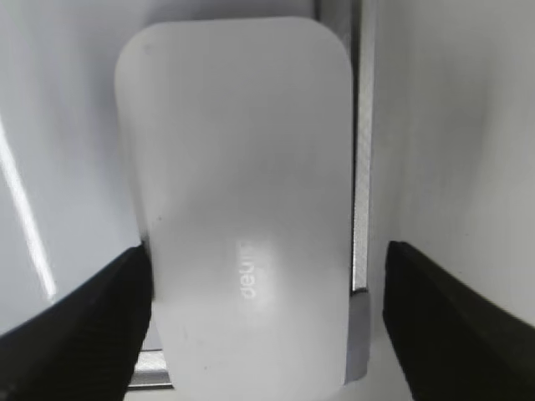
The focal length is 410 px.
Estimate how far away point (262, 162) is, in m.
0.108
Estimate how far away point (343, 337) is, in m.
0.131
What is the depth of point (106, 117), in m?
0.135
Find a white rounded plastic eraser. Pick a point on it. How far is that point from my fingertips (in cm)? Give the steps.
Where the fingertips would meet: at (265, 271), depth ≈ 12.1 cm
White rounded plastic eraser: at (243, 209), depth ≈ 11.2 cm
Forward = object depth - fingertip depth = 11.2 - 12.1 = -0.9 cm
Right of the fingertips ≈ -0.6 cm
Down from the fingertips ≈ -1.9 cm
Straight-line distance = sqrt(forward^2 + right^2 + down^2) = sqrt((-0.9)^2 + (-0.6)^2 + (-1.9)^2) = 2.2 cm
